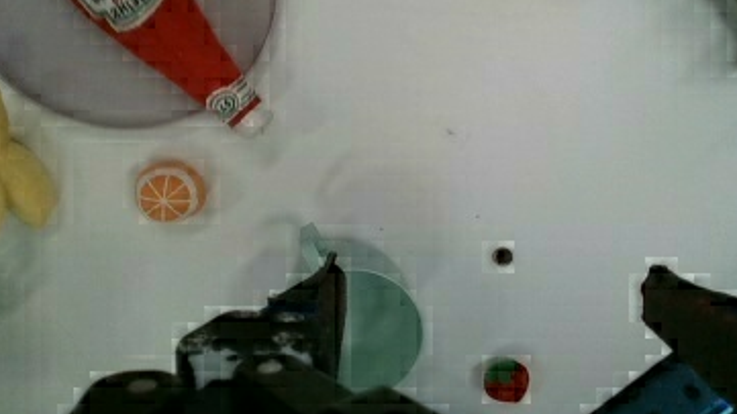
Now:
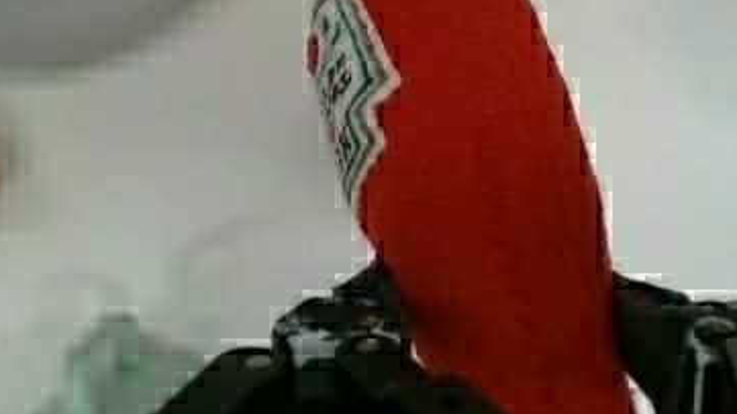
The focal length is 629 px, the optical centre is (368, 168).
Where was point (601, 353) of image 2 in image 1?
moved
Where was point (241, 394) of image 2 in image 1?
on the gripper
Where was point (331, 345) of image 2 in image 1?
on the gripper
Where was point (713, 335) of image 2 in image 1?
on the gripper
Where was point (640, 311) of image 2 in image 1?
on the gripper
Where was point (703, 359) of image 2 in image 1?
on the gripper
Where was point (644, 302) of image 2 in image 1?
on the gripper
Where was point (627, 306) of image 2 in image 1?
on the gripper
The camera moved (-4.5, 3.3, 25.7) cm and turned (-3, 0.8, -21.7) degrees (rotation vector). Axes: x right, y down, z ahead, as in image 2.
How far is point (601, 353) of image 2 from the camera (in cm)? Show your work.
Match in image 1: it moved, so can't triangulate
Depth by eye ≈ 13.4 cm
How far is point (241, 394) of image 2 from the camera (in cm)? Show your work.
Match in image 1: it moves with the camera, so can't triangulate
Depth by eye ≈ 9.2 cm
